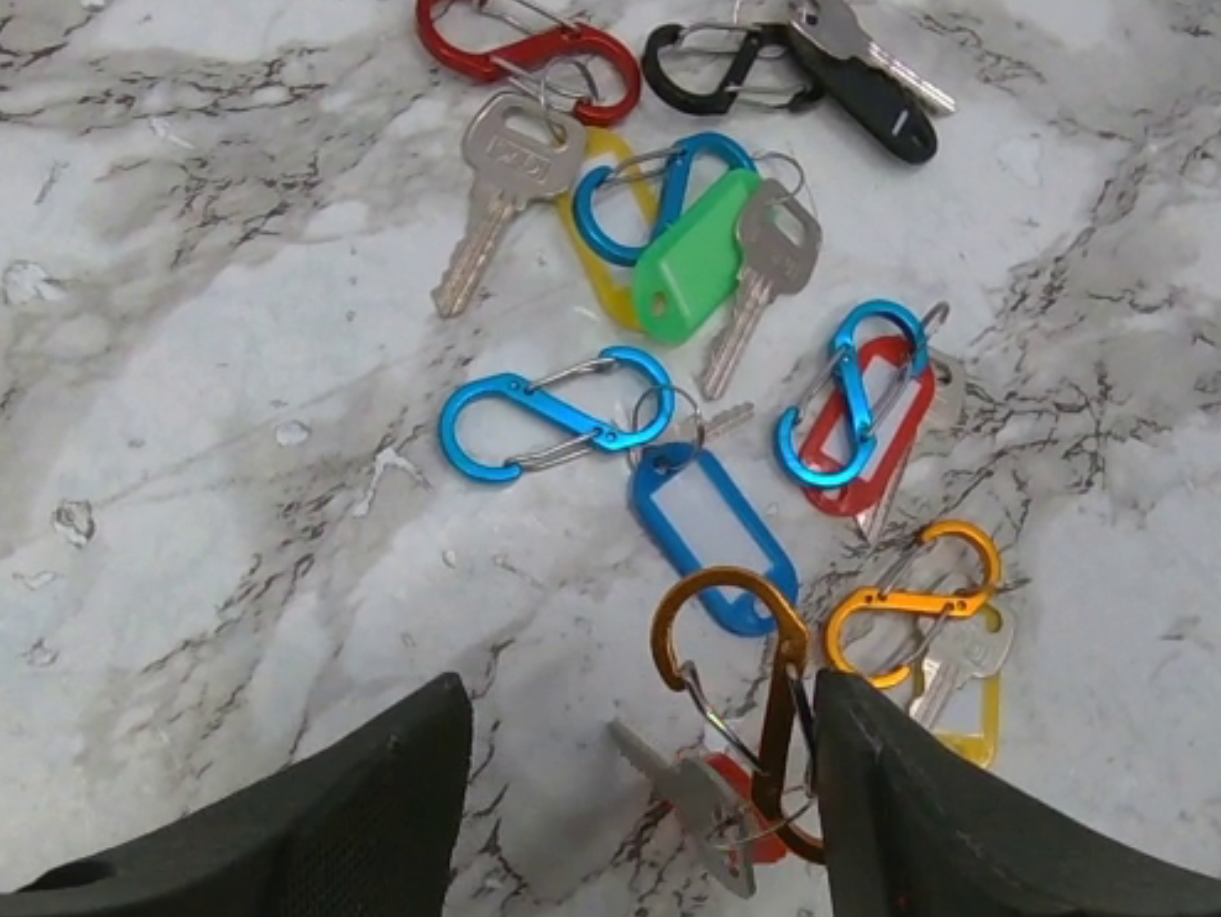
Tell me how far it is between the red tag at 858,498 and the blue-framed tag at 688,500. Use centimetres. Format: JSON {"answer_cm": 4.3}
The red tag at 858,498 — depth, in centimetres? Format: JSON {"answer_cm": 22.9}
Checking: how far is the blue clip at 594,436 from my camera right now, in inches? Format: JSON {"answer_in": 8.1}
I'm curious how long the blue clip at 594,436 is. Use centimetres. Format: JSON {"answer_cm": 5.1}
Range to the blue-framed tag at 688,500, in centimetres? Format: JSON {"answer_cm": 21.5}
